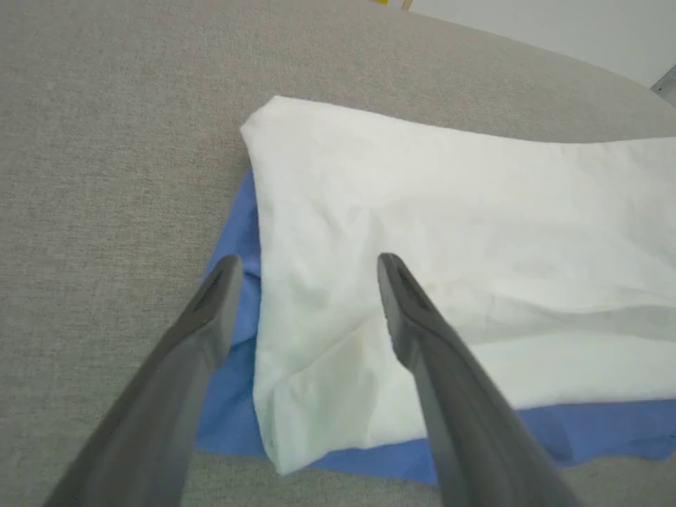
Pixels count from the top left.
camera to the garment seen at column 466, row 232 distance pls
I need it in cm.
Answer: The camera is 20.6 centimetres from the garment seen at column 466, row 232.
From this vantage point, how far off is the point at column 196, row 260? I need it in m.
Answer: 0.151 metres.
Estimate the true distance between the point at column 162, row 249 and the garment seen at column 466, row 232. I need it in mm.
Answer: Around 163 millimetres.
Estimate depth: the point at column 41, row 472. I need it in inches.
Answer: The point at column 41, row 472 sits about 4.0 inches away.
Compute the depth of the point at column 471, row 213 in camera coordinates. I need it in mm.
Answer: 214 millimetres or so.
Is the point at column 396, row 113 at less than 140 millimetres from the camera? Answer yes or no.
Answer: No
